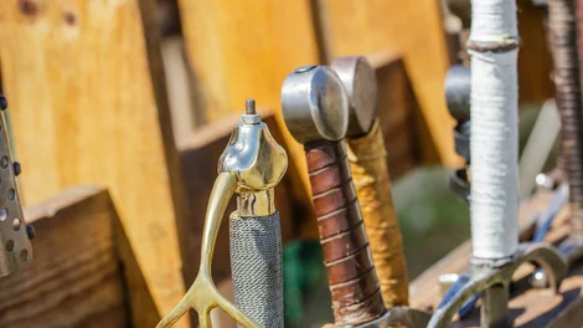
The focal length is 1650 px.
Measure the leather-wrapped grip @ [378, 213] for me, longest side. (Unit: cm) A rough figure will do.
11 cm

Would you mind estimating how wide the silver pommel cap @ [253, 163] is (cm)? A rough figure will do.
4 cm

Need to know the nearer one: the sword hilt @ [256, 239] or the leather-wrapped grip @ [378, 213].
The sword hilt

